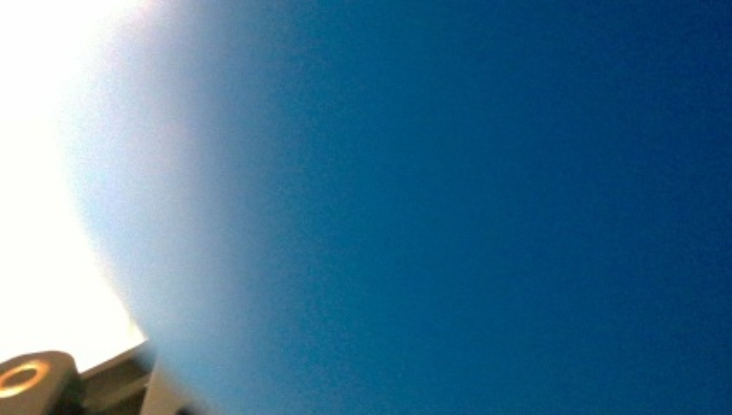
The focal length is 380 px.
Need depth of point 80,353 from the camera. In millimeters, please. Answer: Its depth is about 292 mm.
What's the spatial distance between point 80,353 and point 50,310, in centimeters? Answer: approx 4.2 cm
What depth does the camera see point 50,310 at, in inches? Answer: Approximately 11.6 in.
